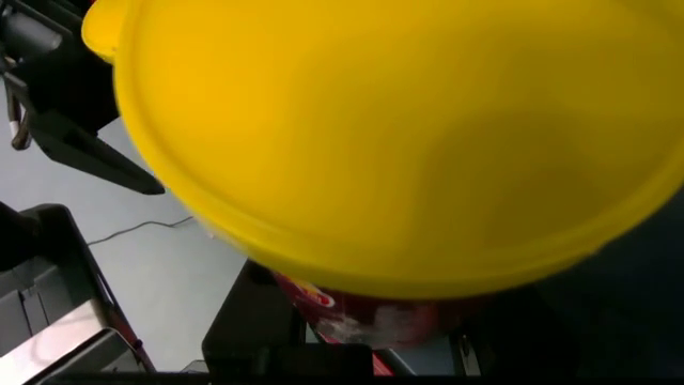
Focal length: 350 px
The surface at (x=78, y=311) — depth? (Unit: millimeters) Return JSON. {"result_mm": 446}
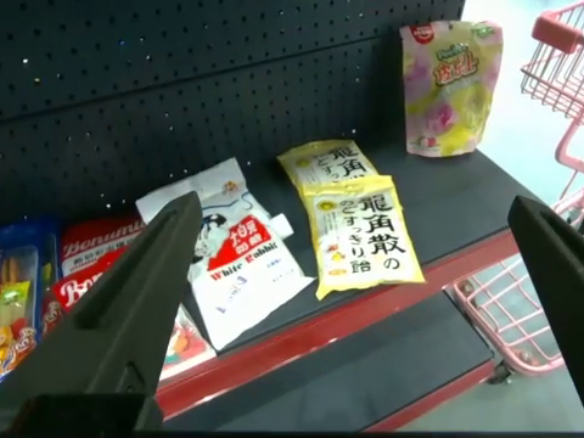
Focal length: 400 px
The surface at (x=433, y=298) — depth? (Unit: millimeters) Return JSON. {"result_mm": 880}
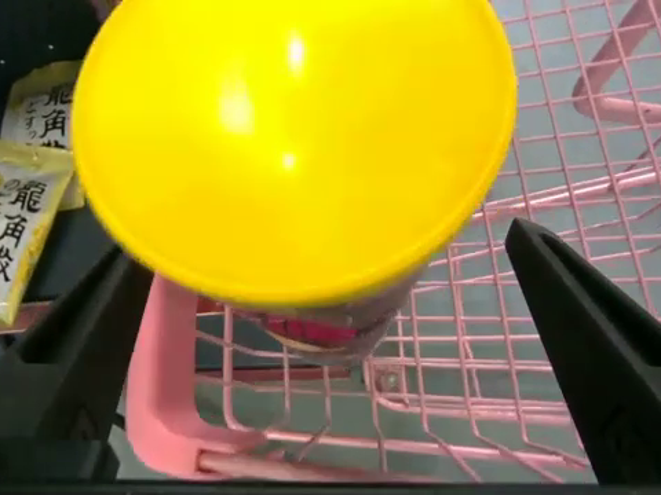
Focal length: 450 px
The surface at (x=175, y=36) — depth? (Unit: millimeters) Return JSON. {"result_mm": 68}
